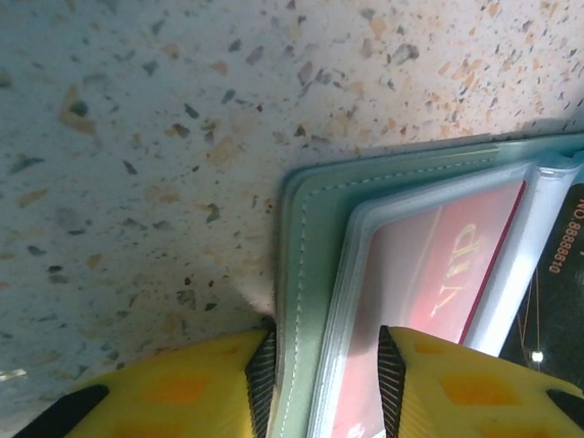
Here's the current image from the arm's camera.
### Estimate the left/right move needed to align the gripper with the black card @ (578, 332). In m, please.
I'd say 0.076 m right.

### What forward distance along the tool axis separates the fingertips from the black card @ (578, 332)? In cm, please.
2.2 cm.

